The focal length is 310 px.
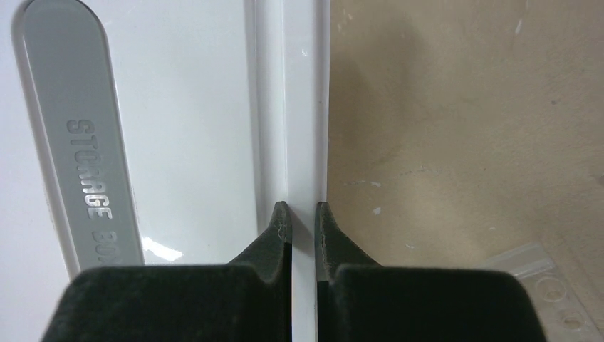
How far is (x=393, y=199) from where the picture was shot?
24.2cm

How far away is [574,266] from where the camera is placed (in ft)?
0.65

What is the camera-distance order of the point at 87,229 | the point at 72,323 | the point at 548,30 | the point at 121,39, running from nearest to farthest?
the point at 72,323
the point at 121,39
the point at 87,229
the point at 548,30

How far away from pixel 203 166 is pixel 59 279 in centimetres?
10.3

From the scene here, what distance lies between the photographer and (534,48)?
19.4 cm

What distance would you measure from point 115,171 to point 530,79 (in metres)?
0.25

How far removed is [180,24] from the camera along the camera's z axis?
125 mm

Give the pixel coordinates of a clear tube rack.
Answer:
(548, 285)

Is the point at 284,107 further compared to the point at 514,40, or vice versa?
the point at 514,40

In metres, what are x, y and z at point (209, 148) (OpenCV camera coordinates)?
(-0.044, -0.012, 0.139)

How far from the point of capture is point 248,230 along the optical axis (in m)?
0.15

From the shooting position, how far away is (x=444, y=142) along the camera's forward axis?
22.3 centimetres

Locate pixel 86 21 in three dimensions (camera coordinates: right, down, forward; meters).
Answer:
(-0.090, -0.063, 0.124)

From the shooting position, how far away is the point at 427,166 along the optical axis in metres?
0.23

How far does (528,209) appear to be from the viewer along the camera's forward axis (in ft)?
0.67

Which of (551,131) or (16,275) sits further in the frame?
(551,131)

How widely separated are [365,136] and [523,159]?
0.356 feet

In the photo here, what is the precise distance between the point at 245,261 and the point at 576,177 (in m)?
0.22

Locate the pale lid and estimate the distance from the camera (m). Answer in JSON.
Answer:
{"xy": [185, 128], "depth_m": 0.136}
